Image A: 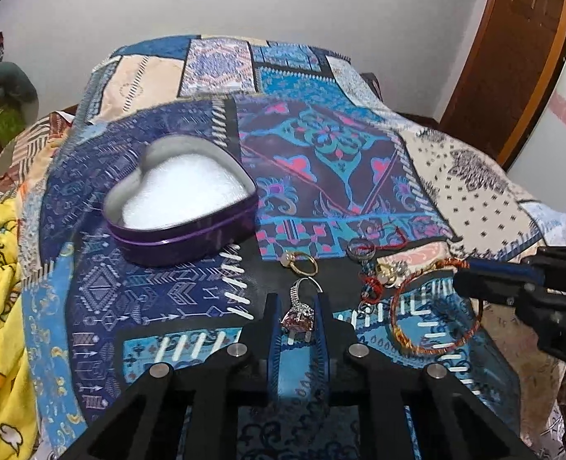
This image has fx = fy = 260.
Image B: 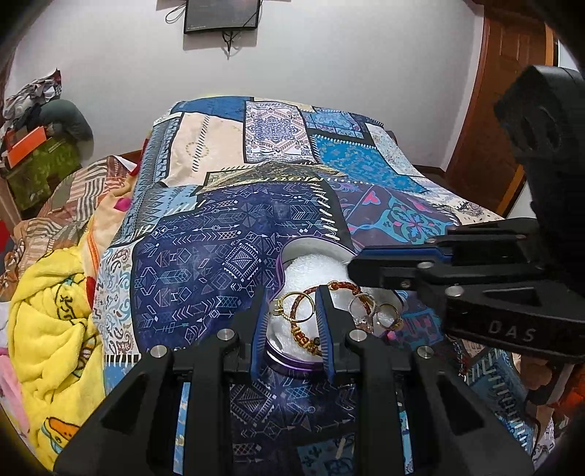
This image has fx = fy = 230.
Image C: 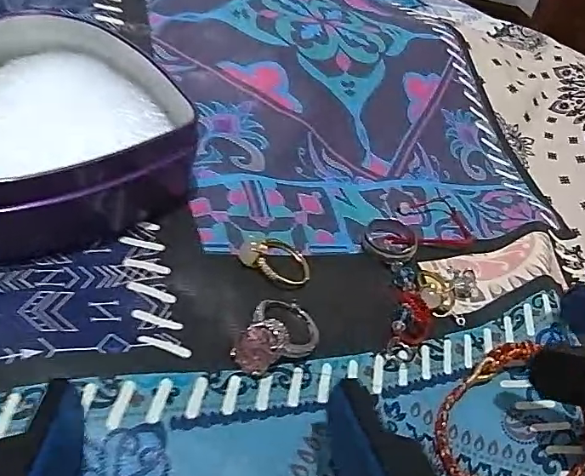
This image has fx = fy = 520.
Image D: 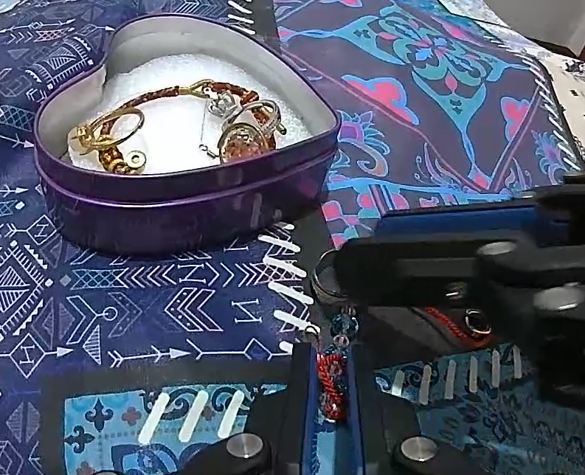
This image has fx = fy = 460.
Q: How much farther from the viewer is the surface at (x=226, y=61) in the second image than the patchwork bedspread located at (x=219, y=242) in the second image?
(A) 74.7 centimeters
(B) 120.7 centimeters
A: A
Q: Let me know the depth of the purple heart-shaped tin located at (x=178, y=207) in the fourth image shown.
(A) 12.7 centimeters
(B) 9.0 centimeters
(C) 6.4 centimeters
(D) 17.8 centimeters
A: A
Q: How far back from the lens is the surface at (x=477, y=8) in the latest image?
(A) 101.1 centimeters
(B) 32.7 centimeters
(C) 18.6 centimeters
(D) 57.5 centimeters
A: D
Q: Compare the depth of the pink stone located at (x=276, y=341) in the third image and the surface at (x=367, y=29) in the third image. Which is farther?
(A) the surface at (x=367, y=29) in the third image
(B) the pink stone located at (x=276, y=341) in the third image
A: A
